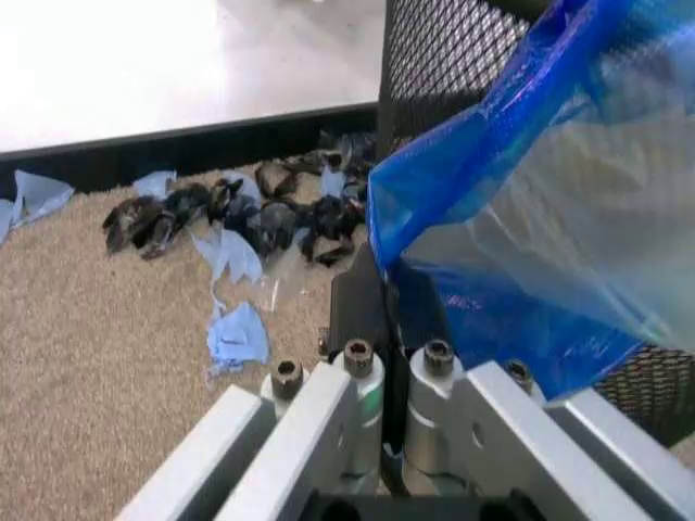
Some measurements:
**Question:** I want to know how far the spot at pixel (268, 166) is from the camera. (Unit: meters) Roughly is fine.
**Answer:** Roughly 0.49 m.

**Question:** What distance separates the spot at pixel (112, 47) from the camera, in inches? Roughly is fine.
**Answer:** Roughly 14 in.

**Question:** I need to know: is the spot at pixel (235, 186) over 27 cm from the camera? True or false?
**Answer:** True.

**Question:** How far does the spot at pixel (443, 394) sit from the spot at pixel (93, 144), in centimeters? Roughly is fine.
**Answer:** Roughly 47 cm.

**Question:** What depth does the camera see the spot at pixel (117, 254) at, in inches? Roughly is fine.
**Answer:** Roughly 15 in.

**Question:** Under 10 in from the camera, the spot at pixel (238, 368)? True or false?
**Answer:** False.

